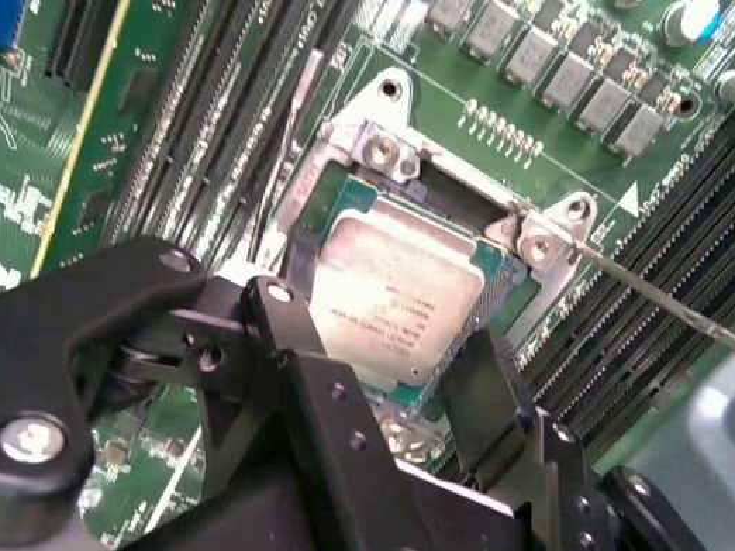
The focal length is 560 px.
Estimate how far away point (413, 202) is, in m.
0.14
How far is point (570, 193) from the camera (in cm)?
13.9
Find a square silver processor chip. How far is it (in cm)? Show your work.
Position in the image: (397, 292)
Edge pixels: (317, 262), (460, 329)
Size in pixels = √((460 − 317)² + (329 − 262)²) = 158 px
Actual size ≈ 4.2 cm
Distance from the camera = focal length × actual size ÷ size in pixels = 560 × 4.2 ÷ 158 = 14.9 cm
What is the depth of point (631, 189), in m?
0.14
